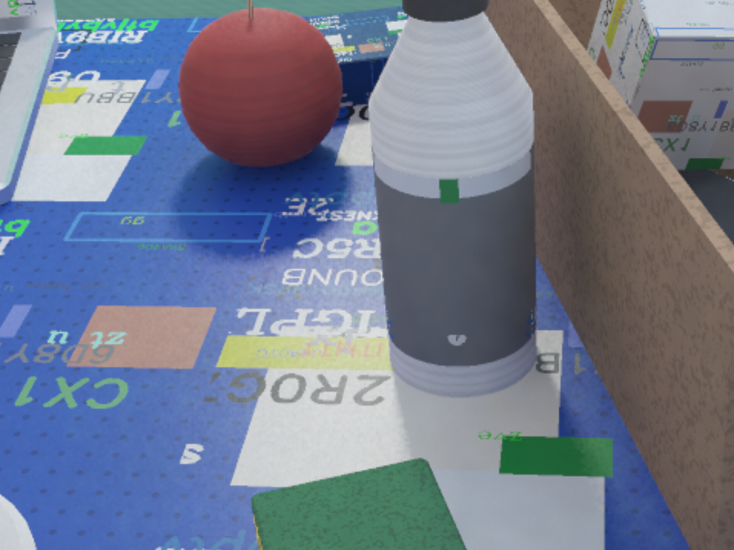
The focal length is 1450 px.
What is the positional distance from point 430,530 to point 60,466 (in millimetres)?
170

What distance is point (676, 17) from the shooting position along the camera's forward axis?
608mm

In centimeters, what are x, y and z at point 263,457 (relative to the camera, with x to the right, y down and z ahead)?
(-3.8, 6.8, 53.8)

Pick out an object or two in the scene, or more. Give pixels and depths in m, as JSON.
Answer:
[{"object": "bottle", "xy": [455, 189], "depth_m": 0.509}]

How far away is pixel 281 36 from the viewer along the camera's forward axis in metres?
0.69

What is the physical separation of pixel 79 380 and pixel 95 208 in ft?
0.47

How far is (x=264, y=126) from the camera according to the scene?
689 mm

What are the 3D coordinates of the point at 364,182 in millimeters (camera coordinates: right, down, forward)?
(-1, -45, 710)

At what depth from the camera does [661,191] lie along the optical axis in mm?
453

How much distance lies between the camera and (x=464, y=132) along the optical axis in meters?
0.50

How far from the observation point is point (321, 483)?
0.46 meters

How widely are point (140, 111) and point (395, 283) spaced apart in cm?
29.9

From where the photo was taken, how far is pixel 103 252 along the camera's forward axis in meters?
0.67

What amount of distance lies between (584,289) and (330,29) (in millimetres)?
296

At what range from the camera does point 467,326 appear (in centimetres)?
54.1
